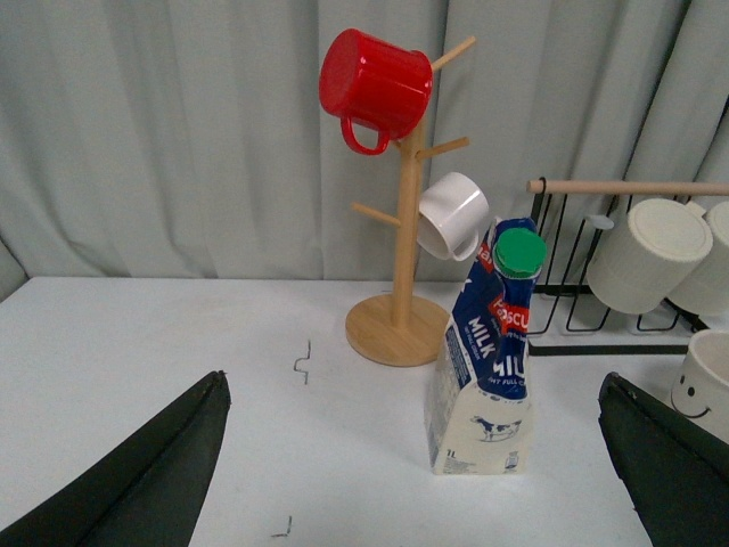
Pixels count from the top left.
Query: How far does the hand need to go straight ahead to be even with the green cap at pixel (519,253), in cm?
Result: 17.5 centimeters
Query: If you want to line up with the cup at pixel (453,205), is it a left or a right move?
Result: right
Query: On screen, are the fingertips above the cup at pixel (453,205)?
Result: no
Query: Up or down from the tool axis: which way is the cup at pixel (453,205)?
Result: down
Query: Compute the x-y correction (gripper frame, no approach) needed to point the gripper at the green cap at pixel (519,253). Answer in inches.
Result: right by 3.5 inches, down by 2.3 inches
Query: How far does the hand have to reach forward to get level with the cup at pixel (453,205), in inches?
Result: 14.4 inches
